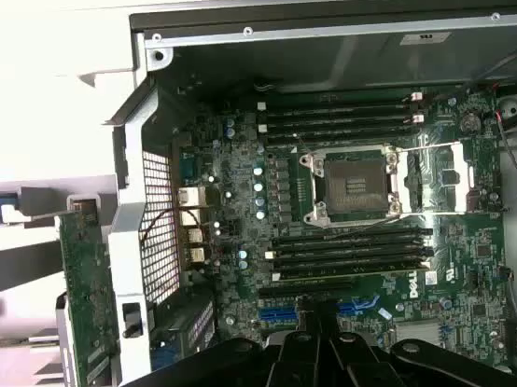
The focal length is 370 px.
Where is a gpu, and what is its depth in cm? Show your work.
Pixel: (88, 300)
Endpoints: (79, 200), (100, 385)
Size in the image = sqrt((100 - 79)**2 + (385 - 200)**2) = 186 px
Real size ~ 16.6 cm
Depth = focal length * real size / size in the image = 370 * 16.6 / 186 = 33.0 cm
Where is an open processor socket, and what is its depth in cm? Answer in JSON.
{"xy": [355, 186], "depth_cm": 34.9}
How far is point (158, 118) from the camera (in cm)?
23.9
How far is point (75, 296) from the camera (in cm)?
29.1
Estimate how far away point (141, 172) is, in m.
0.215
